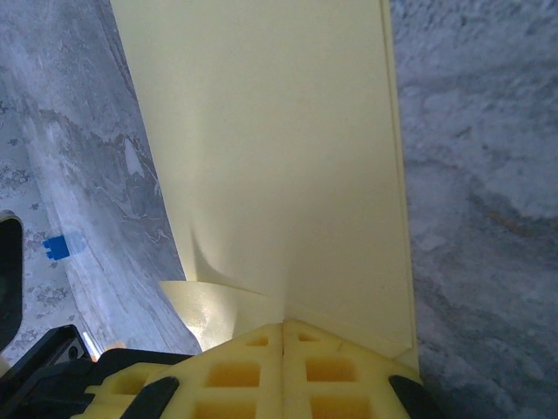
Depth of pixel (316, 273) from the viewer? 7.8 cm
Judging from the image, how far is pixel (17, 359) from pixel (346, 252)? 79.3 cm
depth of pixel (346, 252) 7.0 cm
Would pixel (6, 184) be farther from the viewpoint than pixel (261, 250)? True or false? True
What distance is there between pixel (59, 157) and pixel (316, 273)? 32.8 cm
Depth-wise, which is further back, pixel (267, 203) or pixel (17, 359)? Pixel (17, 359)
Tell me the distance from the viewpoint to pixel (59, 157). 31.7 cm
